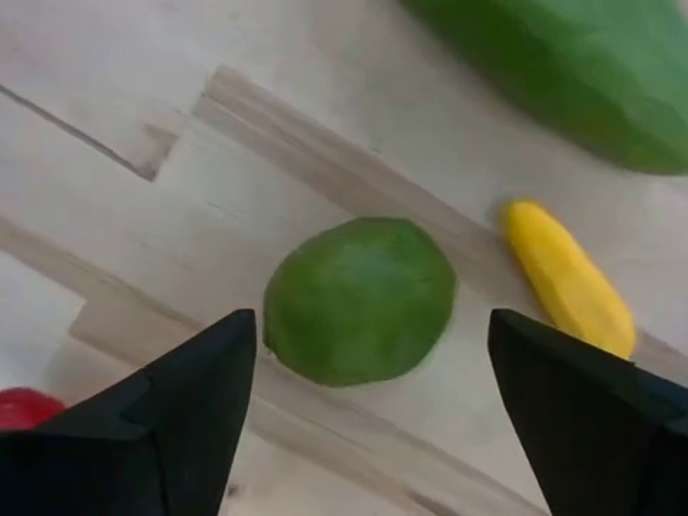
Please identify which of the red fruit at (19, 407) and the green lime at (360, 291) is closest to the gripper fingertips. Answer in a sentence.
=> Of the two candidates, the red fruit at (19, 407) and the green lime at (360, 291), the one nearest the TCP is the green lime.
